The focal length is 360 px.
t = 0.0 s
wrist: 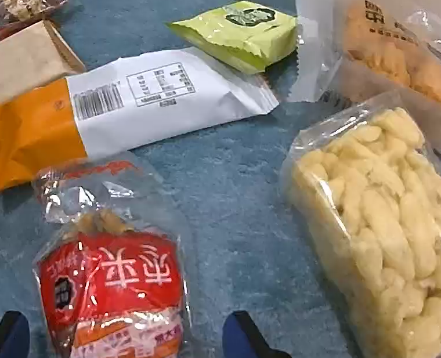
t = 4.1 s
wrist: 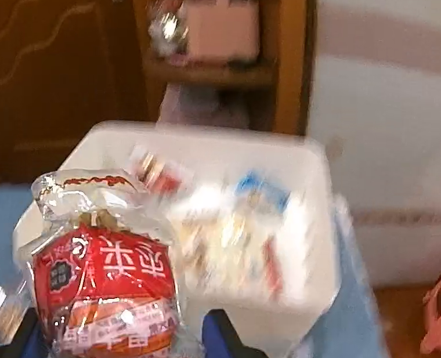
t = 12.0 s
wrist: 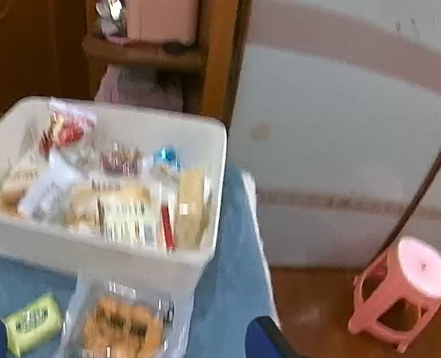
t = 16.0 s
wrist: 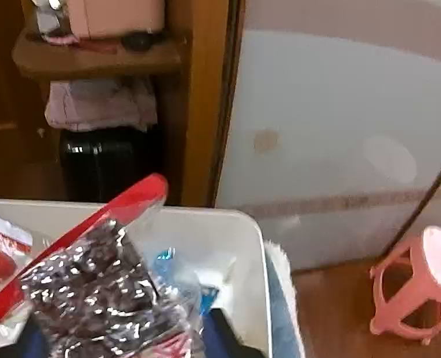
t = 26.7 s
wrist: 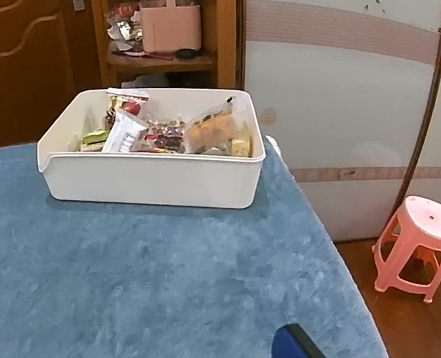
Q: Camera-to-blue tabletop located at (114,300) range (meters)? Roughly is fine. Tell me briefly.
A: It's roughly 0.35 metres from the lens.
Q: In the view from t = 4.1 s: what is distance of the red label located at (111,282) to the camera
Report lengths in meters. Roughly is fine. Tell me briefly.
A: The depth is 0.10 metres.
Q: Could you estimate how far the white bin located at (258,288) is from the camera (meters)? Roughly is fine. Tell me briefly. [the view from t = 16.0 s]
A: About 0.25 metres from the camera.
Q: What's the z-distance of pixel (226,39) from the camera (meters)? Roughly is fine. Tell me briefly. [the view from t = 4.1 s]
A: The camera is 0.82 metres from pixel (226,39).
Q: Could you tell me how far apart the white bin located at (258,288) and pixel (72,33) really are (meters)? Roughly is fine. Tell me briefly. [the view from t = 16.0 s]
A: Around 0.59 metres, point to point.
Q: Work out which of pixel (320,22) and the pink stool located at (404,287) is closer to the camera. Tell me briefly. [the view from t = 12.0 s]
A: Pixel (320,22), I think.
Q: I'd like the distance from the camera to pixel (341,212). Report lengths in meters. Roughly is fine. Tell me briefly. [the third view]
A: 1.13 metres.
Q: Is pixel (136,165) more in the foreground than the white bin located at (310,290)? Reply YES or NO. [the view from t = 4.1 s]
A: NO
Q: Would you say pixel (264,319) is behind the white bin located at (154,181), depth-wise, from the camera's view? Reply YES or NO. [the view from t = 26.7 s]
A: NO
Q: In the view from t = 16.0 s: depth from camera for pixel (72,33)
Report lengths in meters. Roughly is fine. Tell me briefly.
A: Close to 0.60 metres.
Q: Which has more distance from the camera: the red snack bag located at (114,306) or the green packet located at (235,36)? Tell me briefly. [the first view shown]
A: The green packet is deeper.
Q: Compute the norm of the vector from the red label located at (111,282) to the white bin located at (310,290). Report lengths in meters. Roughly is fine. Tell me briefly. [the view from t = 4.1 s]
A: I'd say 0.30 metres.
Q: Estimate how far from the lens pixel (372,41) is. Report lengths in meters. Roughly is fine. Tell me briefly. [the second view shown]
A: Its depth is about 0.68 metres.
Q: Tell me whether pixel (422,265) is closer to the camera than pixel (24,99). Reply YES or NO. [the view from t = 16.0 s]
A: YES
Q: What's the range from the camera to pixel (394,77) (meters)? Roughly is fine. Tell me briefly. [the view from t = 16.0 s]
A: Maybe 0.64 metres.
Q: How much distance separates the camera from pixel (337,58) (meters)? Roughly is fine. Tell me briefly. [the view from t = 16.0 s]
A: It's about 0.58 metres away.
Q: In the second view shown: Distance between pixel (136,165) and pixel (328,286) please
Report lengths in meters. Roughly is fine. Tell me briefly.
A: 0.28 metres or so.
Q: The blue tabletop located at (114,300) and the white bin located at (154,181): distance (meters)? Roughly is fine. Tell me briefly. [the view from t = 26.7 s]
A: Straight line: 0.17 metres.
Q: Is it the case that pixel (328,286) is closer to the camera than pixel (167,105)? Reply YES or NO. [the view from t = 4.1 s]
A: YES
